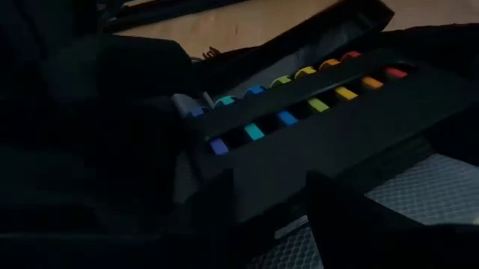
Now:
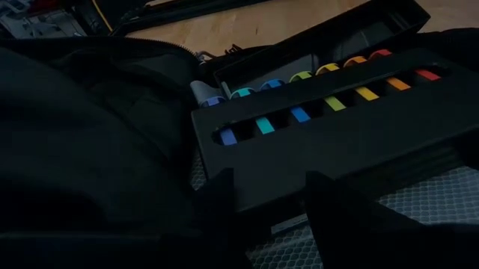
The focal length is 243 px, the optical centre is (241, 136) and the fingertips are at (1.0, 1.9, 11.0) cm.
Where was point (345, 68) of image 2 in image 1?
[321, 70]
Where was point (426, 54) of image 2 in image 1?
[391, 53]
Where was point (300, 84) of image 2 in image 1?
[282, 88]
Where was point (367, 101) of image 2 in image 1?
[347, 101]
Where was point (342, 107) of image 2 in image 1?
[325, 107]
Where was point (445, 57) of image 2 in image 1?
[408, 56]
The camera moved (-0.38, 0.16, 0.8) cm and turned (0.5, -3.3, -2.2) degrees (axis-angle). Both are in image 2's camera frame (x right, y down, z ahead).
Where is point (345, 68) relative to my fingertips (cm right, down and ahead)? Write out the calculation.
In image 1: (321, 70)
Lens distortion: small
With the camera's turn undone = (321, 70) rotated by (-0.5, 3.3, 2.2) degrees = (339, 74)
Parallax in x = 339 - 345 = -6 px, too small to triangulate
Depth ~ 16.7 cm
Right of the camera = (x - centre x) * depth / focal length = (345 - 241) * 16.7 / 243 = 7.1 cm
Down from the camera = (y - centre y) * depth / focal length = (68 - 136) * 16.7 / 243 = -4.7 cm
Offset = (right, down, depth) - fingertips = (7.1, -4.7, 16.7) - (1.0, 1.9, 11.0) = (6.1, -6.6, 5.7) cm
Would the fingertips close on that exact spot? no
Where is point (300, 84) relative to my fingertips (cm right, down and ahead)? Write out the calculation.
In image 1: (282, 88)
Lens distortion: small
With the camera's turn undone = (282, 88) rotated by (-0.5, 3.3, 2.2) degrees = (298, 92)
Parallax in y = 92 - 84 = 8 px, too small to triangulate
Depth ~ 16.0 cm
Right of the camera = (x - centre x) * depth / focal length = (300 - 241) * 16.0 / 243 = 3.9 cm
Down from the camera = (y - centre y) * depth / focal length = (84 - 136) * 16.0 / 243 = -3.4 cm
Offset = (right, down, depth) - fingertips = (3.9, -3.4, 16.0) - (1.0, 1.9, 11.0) = (2.9, -5.3, 5.0) cm
Would the fingertips close on that exact spot? no
